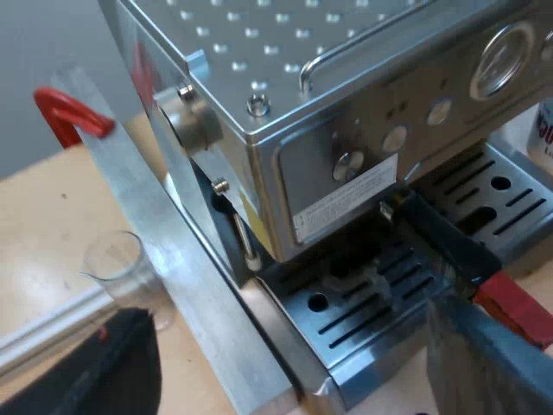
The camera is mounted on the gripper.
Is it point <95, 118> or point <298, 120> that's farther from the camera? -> point <95, 118>
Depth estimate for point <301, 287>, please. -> approx. 47.7 cm
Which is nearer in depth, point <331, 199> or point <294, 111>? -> point <294, 111>
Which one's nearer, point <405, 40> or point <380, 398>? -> point <405, 40>
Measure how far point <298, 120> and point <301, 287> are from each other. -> approx. 27.5 cm
